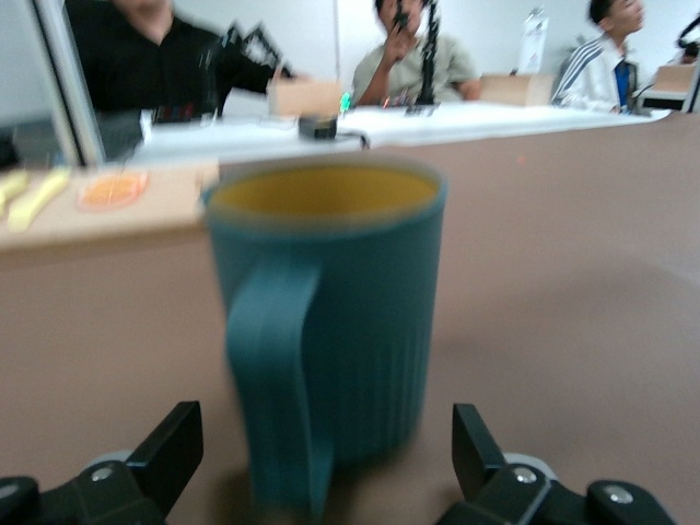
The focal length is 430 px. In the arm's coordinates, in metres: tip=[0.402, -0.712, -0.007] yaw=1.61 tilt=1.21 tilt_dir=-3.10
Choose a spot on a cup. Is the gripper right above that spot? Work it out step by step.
Cup: pixel (328, 327)
Spot straight below the gripper: (327, 431)
Offset right in the picture ≈ 0.003 m
Offset up in the picture ≈ -0.016 m (measured parallel to the ground, though from here the point appears above the landing spot)
Picture right, in the arm's axes = (cos(yaw), sin(yaw)) = (cos(1.61), sin(1.61)) = (-0.039, 0.999)
Picture up, in the arm's axes = (-sin(yaw), cos(yaw)) = (-0.999, -0.039)
Move = offset right × picture right + offset up × picture up = 0.003 × (-0.039, 0.999) + (-0.016) × (-0.999, -0.039) = (0.016, 0.004) m
New position = tip + move = (0.402, -0.712) + (0.016, 0.004) = (0.418, -0.708) m
Length of the move = √(0.016² + 0.004²) = 0.016 m
Lined up (within 0.02 m)? 0.016 < 0.02, so yes
